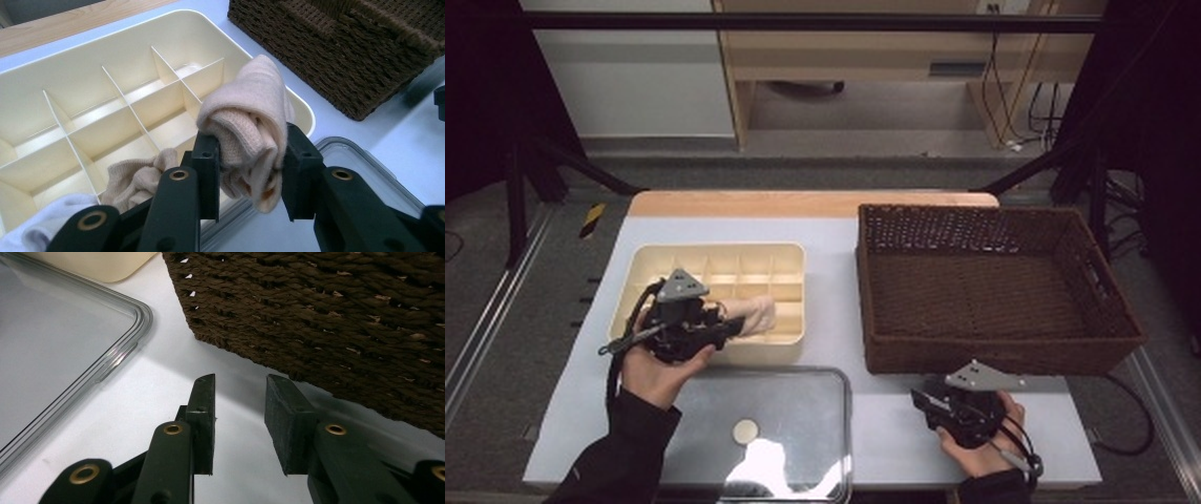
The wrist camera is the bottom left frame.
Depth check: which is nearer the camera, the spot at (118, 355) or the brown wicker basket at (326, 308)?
The brown wicker basket at (326, 308)
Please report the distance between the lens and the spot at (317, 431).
Roughly 6.7 cm
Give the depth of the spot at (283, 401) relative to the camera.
Roughly 7.7 cm
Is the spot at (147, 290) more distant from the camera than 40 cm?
No
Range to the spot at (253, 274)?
Roughly 10.4 cm
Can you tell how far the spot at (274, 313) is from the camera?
Roughly 11.7 cm
